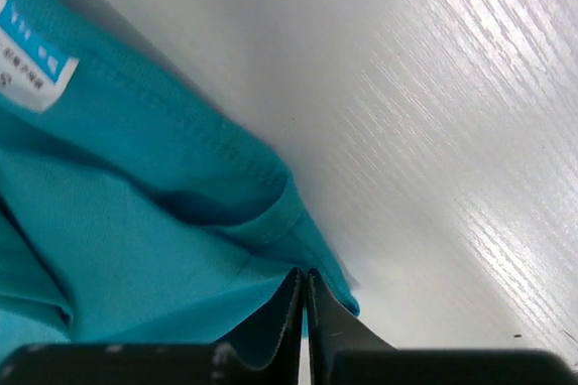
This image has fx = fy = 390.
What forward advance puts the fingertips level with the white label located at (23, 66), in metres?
About 0.027 m.
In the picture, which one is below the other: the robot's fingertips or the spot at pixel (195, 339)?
In the picture, the spot at pixel (195, 339) is below the robot's fingertips.
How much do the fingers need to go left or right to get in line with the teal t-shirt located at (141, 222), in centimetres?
It comes to 6.0 cm to the left.
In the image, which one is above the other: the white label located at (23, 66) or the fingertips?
The white label located at (23, 66) appears above the fingertips in the image.
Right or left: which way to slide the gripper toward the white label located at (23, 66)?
Left, as far as I can tell.
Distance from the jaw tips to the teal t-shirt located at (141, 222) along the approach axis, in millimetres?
Close to 10 mm.
